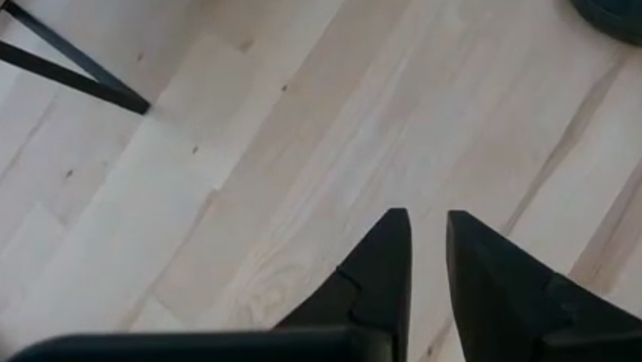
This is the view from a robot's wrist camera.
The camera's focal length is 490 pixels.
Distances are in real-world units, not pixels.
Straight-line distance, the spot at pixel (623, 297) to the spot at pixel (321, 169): 21.0 centimeters.
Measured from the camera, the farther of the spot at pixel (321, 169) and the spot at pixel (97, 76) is the spot at pixel (97, 76).
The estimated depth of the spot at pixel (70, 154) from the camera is 44.0 centimeters.
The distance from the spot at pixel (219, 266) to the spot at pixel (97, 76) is 20.1 centimeters.
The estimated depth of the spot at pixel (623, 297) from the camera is 27.0 centimeters.
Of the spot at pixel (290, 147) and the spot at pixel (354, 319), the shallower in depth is the spot at pixel (354, 319).
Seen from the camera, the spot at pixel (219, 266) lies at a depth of 37.4 centimeters.
